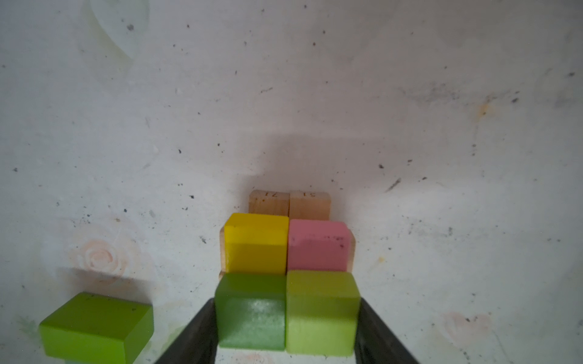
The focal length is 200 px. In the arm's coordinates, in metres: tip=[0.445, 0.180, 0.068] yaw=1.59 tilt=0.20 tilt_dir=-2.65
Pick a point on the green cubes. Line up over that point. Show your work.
Green cubes: pixel (250, 311)
Where the gripper would land: (283, 309)
Gap right in the image ≈ -0.014 m
Gap up in the image ≈ 0.004 m
Image right, in the arm's axes = (cos(yaw), sin(yaw)) = (cos(1.59), sin(1.59)) = (-0.019, 1.000)
Image up, in the arm's axes = (-sin(yaw), cos(yaw)) = (-1.000, -0.019)
Move = gap right · image right + gap up · image up = -0.014 · (-0.019, 1.000) + 0.004 · (-1.000, -0.019) = (-0.004, -0.014) m
Target = tip + move = (0.445, 0.180) + (-0.004, -0.014) = (0.441, 0.166) m
Distance to move = √((-0.004)² + (-0.014)²) = 0.015 m
Lined up already (within 0.02 m)? 0.015 < 0.02, so yes
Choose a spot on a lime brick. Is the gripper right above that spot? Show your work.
Lime brick: pixel (94, 328)
Where the gripper would land: (283, 309)
Gap right in the image ≈ -0.137 m
Gap up in the image ≈ -0.052 m
Image right, in the arm's axes = (cos(yaw), sin(yaw)) = (cos(1.59), sin(1.59)) = (-0.019, 1.000)
Image up, in the arm's axes = (-sin(yaw), cos(yaw)) = (-1.000, -0.019)
Move = gap right · image right + gap up · image up = -0.137 · (-0.019, 1.000) + (-0.052) · (-1.000, -0.019) = (0.055, -0.136) m
Target = tip + move = (0.445, 0.180) + (0.055, -0.136) = (0.500, 0.044) m
Distance to move = √(0.055² + (-0.136)²) = 0.147 m
Lined up (within 0.02 m)? 0.147 ≥ 0.02, so no
